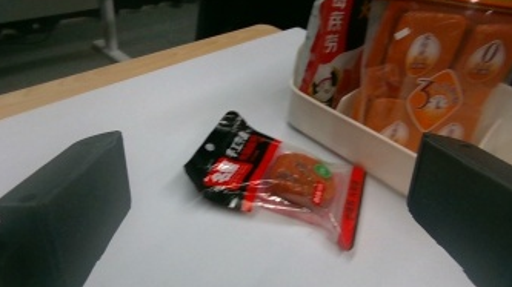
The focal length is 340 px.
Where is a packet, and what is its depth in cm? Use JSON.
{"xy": [249, 172], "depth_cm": 29.5}
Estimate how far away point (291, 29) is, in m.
0.638
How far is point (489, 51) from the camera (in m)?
0.296
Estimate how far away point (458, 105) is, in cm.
32.2
